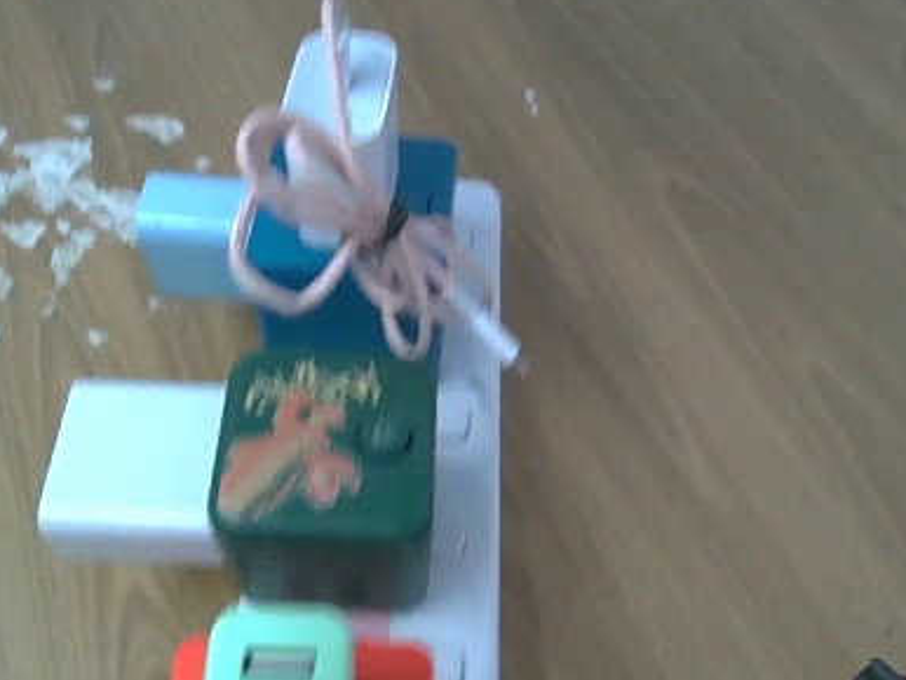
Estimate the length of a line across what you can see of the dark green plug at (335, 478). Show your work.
True span ≈ 5.5 cm
Opposite edges: (215, 472), (433, 483)
Span in the image = sqrt((433 - 215)^2 + (483 - 472)^2) = 218 px
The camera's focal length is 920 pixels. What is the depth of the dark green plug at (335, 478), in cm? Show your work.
Distance = focal length * true span / span in the image = 920 * 5.5 / 218 = 23.2 cm
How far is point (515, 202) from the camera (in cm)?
40.6
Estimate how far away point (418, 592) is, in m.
0.26
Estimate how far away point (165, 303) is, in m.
0.37
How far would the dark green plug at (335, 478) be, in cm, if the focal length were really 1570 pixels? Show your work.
Distance = focal length * true span / span in the image = 1570 * 5.5 / 218 = 39.6 cm
